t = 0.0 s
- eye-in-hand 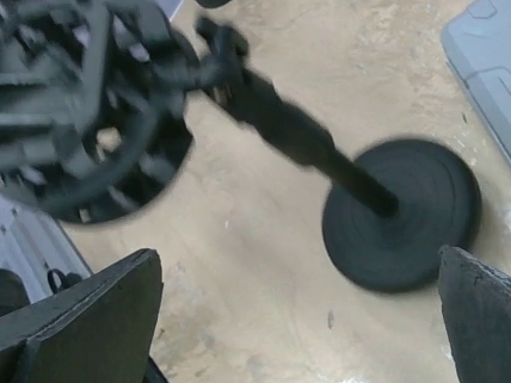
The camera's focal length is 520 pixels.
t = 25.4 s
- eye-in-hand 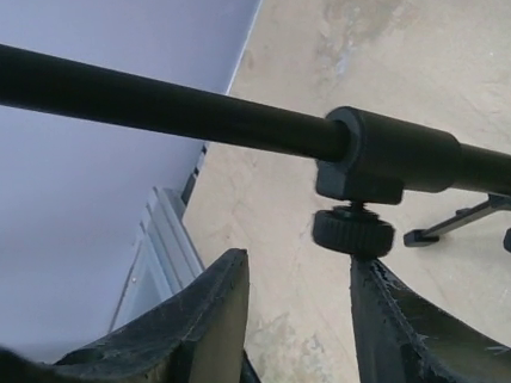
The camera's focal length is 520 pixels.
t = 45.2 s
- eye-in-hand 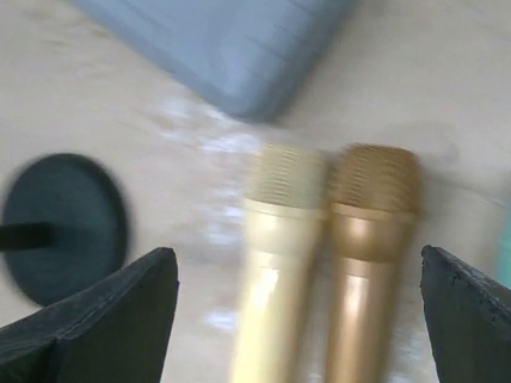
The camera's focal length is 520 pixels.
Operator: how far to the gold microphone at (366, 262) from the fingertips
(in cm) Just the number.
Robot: 11.0
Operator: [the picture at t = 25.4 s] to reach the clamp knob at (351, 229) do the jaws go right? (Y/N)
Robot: Y.
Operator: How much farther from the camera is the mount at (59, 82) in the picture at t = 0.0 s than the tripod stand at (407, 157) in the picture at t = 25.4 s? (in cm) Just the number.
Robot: 10.2
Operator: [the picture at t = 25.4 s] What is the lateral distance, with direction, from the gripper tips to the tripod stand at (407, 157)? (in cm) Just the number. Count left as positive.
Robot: -3.0
